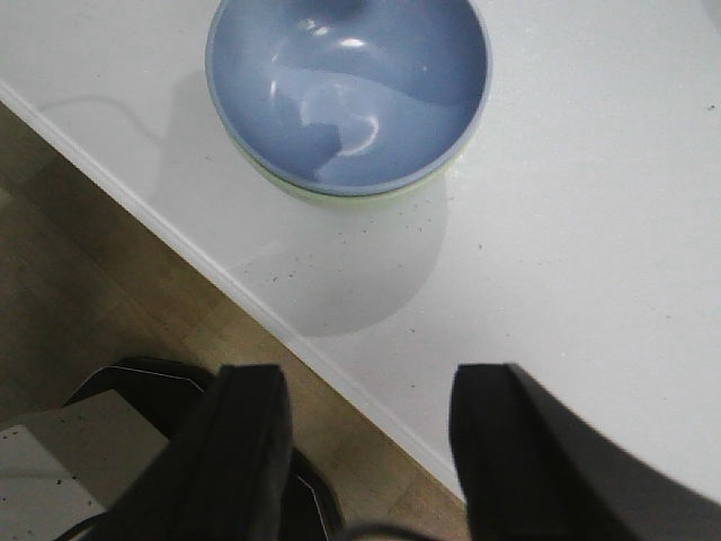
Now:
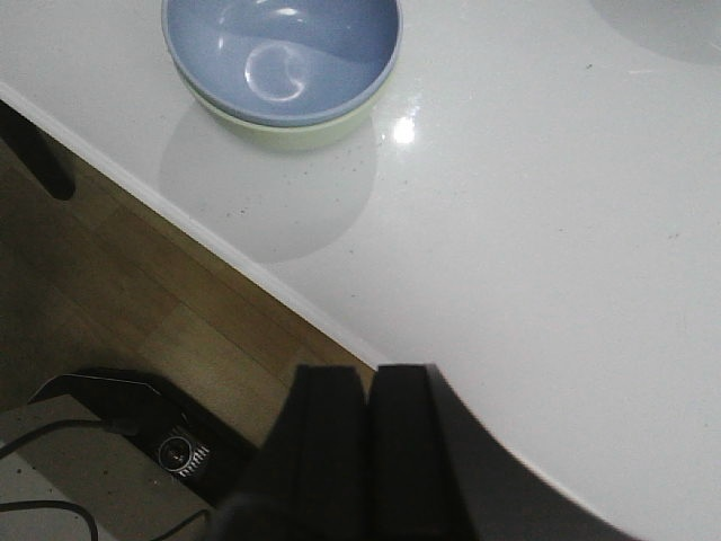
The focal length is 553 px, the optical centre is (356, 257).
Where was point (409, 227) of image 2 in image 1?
[481, 302]
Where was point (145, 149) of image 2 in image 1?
[188, 197]
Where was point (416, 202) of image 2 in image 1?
[491, 272]
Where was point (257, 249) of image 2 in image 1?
[306, 321]
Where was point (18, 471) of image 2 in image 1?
[58, 482]
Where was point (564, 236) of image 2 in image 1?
[670, 323]
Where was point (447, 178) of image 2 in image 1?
[529, 244]
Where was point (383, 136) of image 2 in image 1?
[456, 189]
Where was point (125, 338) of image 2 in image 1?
[172, 328]
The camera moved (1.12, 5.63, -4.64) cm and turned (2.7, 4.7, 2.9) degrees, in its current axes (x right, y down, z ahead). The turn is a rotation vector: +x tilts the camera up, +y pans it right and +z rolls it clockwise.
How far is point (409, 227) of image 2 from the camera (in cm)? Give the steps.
Same point in image 1: (481, 302)
Lens distortion: small
Without the rotation = (481, 302) rotated by (-2.7, -4.7, -2.9) degrees = (437, 322)
Disparity in y = 322 - 227 = 95 px
Pixels from centre = 322 - 257 = 65 px
Depth = (focal length * move down - pixels from centre * move ahead) / disparity = (553 * 5.63 - 65 * (-4.64)) / 95 = (3113.39 - (-301.6)) / 95 = 3414.99 / 95 = 35.9 cm
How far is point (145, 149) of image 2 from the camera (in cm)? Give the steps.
Same point in image 1: (188, 197)
Lens distortion: small
Without the rotation = (188, 197) rotated by (-2.7, -4.7, -2.9) degrees = (136, 232)
Disparity in y = 232 - 149 = 83 px
Pixels from centre = 232 - 257 = -25 px
Depth = (focal length * move down - pixels from centre * move ahead) / disparity = (553 * 5.63 - (-25) * (-4.64)) / 83 = (3113.39 - 116) / 83 = 2997.39 / 83 = 36.1 cm
